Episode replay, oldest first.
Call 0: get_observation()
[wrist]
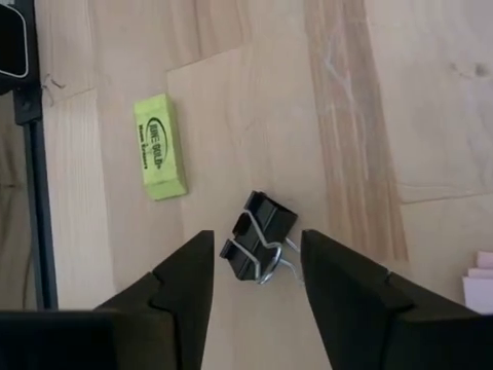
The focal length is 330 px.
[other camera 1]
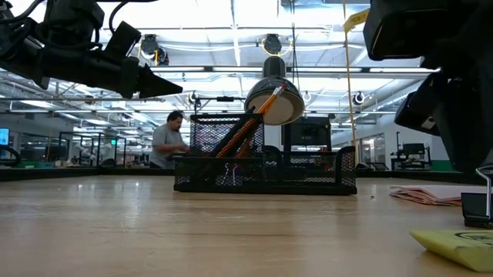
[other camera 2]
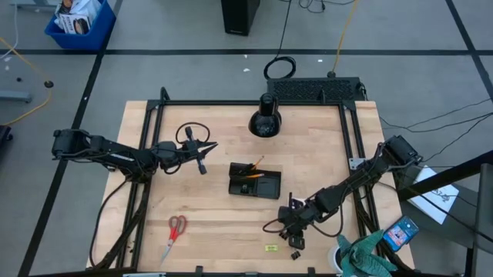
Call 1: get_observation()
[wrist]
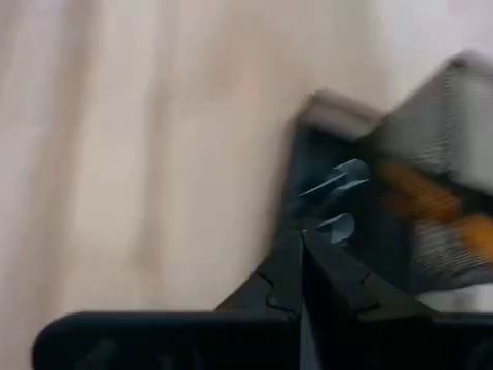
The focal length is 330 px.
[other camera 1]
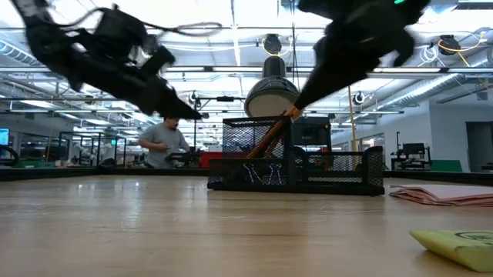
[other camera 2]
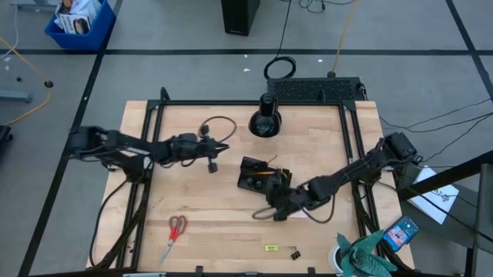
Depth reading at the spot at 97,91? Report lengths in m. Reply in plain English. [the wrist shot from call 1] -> The distance between the camera and the spot at 97,91 comes out to 0.213 m.
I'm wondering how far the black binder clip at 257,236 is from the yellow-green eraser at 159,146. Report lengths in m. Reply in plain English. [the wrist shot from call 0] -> Measured in 3D, the distance from the yellow-green eraser at 159,146 to the black binder clip at 257,236 is 0.063 m.
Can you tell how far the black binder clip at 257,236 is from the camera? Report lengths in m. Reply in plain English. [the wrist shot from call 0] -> From where the picture was taken, the black binder clip at 257,236 is about 0.135 m away.
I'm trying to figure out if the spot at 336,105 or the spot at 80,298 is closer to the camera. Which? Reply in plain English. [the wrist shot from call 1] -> Checking the spot at 336,105 against the spot at 80,298, the one with less depth is the spot at 80,298.
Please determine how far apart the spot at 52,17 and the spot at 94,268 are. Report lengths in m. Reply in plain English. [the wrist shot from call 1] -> In the real scene, the spot at 52,17 and the spot at 94,268 are separated by 0.167 m, point to point.
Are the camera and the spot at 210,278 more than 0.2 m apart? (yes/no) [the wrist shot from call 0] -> no
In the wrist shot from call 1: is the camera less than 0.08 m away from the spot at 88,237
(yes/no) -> no
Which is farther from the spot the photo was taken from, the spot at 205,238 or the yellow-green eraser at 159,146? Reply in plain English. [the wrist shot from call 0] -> From the camera's viewpoint, the farther of the spot at 205,238 and the yellow-green eraser at 159,146 is the yellow-green eraser at 159,146.
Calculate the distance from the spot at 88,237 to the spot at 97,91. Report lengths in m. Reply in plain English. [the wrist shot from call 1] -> The actual distance between the spot at 88,237 and the spot at 97,91 is close to 0.092 m.
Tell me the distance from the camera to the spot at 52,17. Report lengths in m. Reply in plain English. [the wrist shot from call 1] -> In camera coordinates, the spot at 52,17 has a depth of 0.223 m.
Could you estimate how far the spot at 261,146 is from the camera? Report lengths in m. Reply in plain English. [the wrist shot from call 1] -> The estimated depth of the spot at 261,146 from the camera is 0.229 m.
